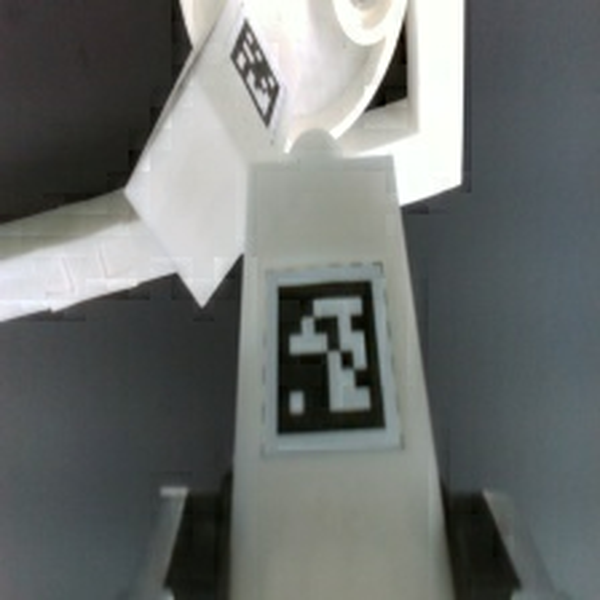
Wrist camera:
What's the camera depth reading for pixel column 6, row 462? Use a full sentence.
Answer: The distance between the lens and pixel column 6, row 462 is 12.0 inches.
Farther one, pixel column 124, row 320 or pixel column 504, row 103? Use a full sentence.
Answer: Measured from the camera, the farther of pixel column 124, row 320 and pixel column 504, row 103 is pixel column 124, row 320.
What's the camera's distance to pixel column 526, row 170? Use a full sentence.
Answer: Pixel column 526, row 170 sits 9.4 inches from the camera.
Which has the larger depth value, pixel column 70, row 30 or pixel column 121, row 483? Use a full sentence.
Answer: Comparing pixel column 70, row 30 with pixel column 121, row 483, the object at greater depth is pixel column 121, row 483.
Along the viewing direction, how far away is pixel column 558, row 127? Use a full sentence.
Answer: Pixel column 558, row 127 has a depth from the camera of 9.1 inches.
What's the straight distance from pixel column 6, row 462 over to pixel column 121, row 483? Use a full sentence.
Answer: Measured in 3D, the distance from pixel column 6, row 462 to pixel column 121, row 483 is 3.2 inches.
